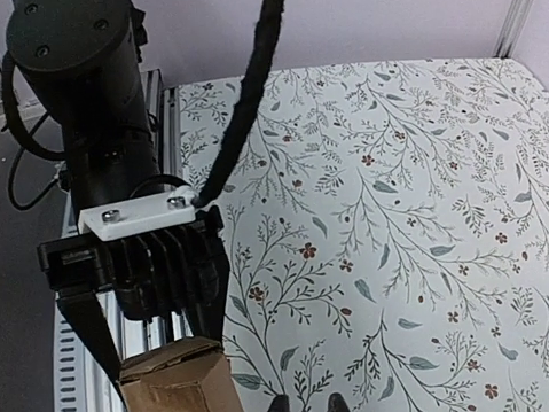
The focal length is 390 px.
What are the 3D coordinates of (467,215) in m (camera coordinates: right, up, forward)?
(0.247, -0.012, 0.461)

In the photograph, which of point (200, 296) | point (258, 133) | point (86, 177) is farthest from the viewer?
point (258, 133)

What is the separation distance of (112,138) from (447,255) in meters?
0.382

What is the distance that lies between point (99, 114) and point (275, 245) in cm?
29.3

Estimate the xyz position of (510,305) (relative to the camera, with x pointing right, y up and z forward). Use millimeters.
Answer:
(271, -116, 384)

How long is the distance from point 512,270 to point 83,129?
46.6 centimetres

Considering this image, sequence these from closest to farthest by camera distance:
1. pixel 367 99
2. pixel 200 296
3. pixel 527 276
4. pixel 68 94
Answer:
pixel 200 296, pixel 68 94, pixel 527 276, pixel 367 99

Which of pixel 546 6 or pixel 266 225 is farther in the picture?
pixel 546 6

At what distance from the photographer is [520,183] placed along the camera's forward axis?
0.491 metres

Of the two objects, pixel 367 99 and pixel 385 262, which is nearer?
pixel 385 262

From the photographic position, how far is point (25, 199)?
0.488 metres

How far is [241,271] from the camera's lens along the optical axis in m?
0.424

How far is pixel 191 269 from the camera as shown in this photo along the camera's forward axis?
0.123m

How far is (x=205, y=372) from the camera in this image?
0.156 metres

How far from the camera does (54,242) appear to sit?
0.172m

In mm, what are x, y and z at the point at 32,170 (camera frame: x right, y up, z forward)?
(-371, 54, 519)

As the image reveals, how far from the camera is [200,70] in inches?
26.54

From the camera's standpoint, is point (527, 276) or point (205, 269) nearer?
point (205, 269)

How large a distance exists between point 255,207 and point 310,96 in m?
0.228

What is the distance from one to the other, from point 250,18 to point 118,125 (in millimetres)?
496

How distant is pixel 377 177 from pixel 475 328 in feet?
0.752

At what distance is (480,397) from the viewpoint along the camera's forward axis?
32.6cm

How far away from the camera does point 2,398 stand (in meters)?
0.327
